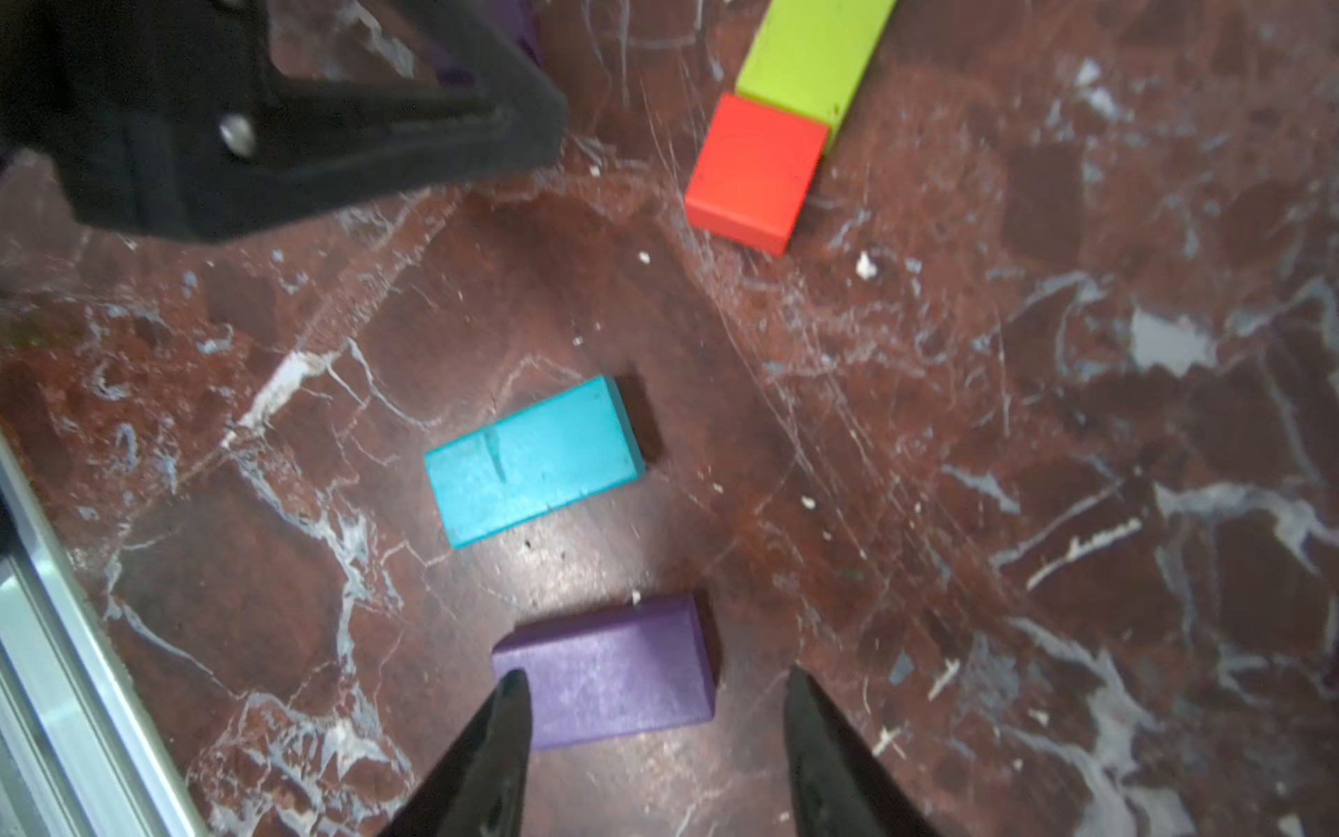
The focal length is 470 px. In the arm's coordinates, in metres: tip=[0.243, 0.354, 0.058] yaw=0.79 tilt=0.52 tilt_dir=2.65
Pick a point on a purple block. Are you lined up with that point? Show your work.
Purple block: pixel (604, 672)
Going straight down, the gripper lands at: (677, 624)
Offset right in the image ≈ -0.021 m
Offset up in the image ≈ -0.013 m
Image right, in the arm's axes = (cos(yaw), sin(yaw)) = (cos(0.79), sin(0.79)) = (0.704, 0.710)
Image up, in the arm's axes = (-sin(yaw), cos(yaw)) = (-0.710, 0.704)
Move = offset right * image right + offset up * image up = -0.021 * (0.704, 0.710) + (-0.013) * (-0.710, 0.704) = (-0.006, -0.024) m
Target = tip + move = (0.243, 0.354) + (-0.006, -0.024) = (0.237, 0.330) m
Distance to move = sqrt((-0.006)^2 + (-0.024)^2) = 0.025 m
Lined up (within 0.02 m)? 0.025 >= 0.02, so no
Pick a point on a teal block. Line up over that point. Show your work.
Teal block: pixel (531, 461)
Going straight down, the gripper lands at: (677, 624)
Offset right in the image ≈ -0.042 m
Offset up in the image ≈ 0.041 m
Image right, in the arm's axes = (cos(yaw), sin(yaw)) = (cos(0.79), sin(0.79)) = (0.704, 0.710)
Image up, in the arm's axes = (-sin(yaw), cos(yaw)) = (-0.710, 0.704)
Move = offset right * image right + offset up * image up = -0.042 * (0.704, 0.710) + 0.041 * (-0.710, 0.704) = (-0.059, -0.001) m
Target = tip + move = (0.243, 0.354) + (-0.059, -0.001) = (0.184, 0.353) m
Distance to move = sqrt((-0.059)^2 + (-0.001)^2) = 0.059 m
Lined up before the move (within 0.02 m)? 0.059 >= 0.02, so no
